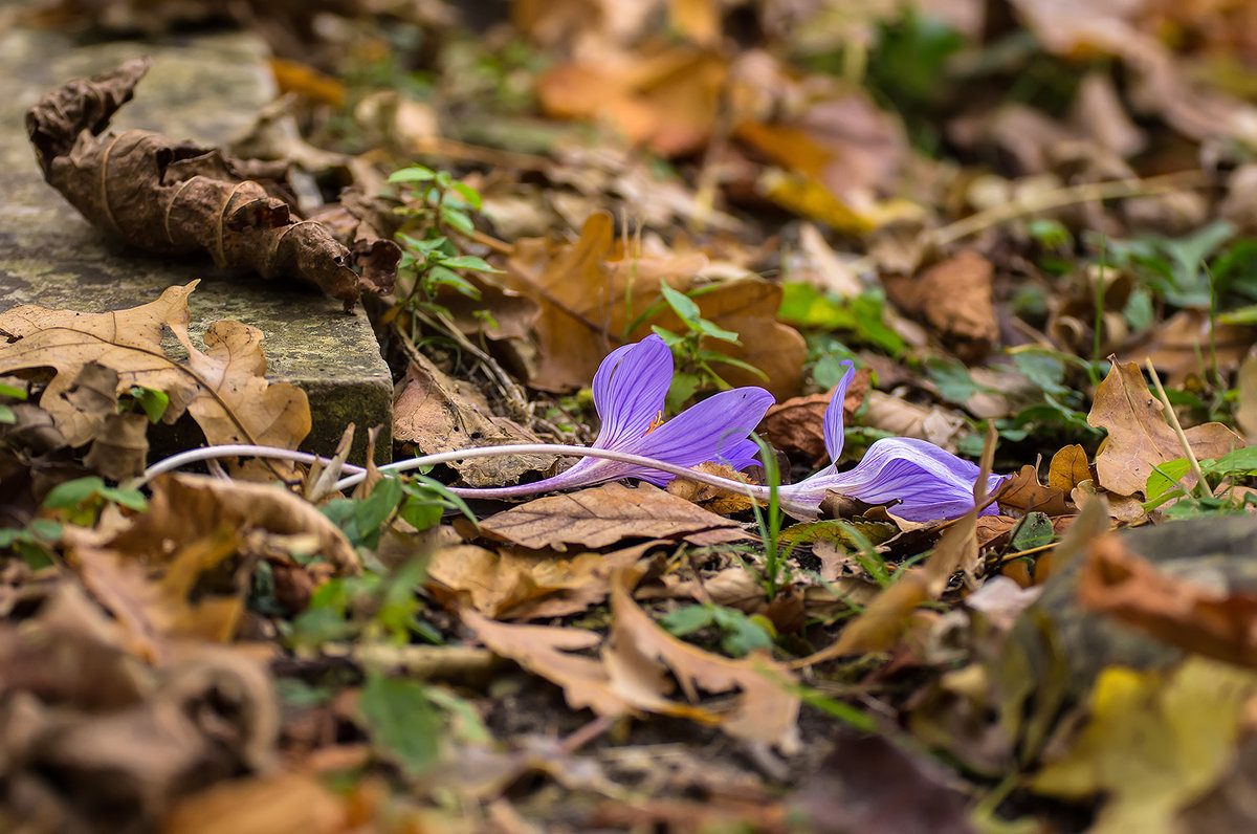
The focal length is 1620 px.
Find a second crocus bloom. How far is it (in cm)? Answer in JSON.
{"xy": [888, 474], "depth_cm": 39.0}
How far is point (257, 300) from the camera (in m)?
0.426
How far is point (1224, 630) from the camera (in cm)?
29.4
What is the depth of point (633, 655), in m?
0.336
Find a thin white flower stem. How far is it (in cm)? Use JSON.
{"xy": [469, 453], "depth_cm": 37.5}
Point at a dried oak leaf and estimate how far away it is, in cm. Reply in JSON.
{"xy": [182, 193], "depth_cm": 42.4}
